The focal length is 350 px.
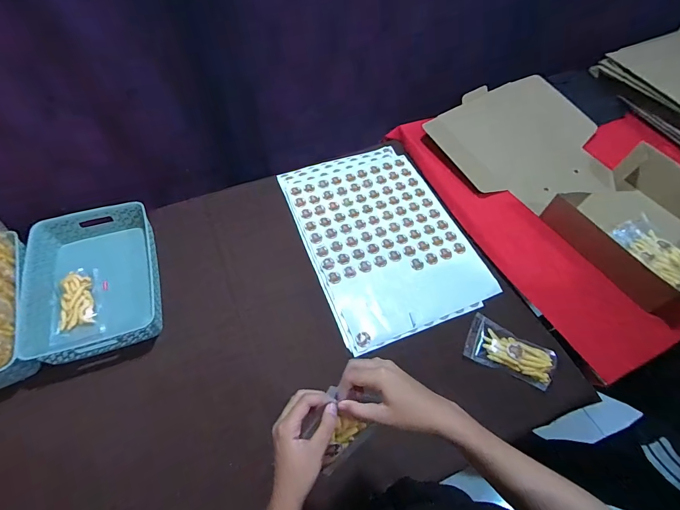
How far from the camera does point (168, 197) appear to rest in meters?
0.822

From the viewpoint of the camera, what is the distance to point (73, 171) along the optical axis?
710 millimetres

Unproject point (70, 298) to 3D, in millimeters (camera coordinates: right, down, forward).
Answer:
(-542, 88, 698)

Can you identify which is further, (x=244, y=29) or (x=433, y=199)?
(x=433, y=199)

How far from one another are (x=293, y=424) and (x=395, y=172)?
28.75 inches

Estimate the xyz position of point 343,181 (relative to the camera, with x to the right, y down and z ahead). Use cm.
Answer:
(1.1, -19.7, 93.3)

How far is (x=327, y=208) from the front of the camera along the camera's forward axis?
884 mm

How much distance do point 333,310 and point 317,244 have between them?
169 millimetres

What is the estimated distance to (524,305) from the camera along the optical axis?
30.06 inches

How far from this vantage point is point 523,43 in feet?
3.209

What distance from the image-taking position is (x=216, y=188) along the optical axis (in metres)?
0.870

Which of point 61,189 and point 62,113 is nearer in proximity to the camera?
point 62,113

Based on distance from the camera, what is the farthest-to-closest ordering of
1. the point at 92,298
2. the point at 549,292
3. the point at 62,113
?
the point at 549,292 > the point at 92,298 > the point at 62,113

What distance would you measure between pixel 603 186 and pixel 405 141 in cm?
55.7

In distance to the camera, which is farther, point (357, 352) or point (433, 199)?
point (433, 199)

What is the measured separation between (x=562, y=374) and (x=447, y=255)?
32.8 centimetres

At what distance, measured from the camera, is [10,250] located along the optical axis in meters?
0.705

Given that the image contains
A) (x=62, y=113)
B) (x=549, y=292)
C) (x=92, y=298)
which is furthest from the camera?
(x=549, y=292)

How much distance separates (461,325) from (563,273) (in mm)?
297

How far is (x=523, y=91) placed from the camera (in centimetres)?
98.0

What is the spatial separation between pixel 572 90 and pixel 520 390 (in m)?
1.104

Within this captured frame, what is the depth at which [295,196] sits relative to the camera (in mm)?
896

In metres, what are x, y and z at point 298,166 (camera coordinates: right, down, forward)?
(-0.113, -0.244, 0.953)
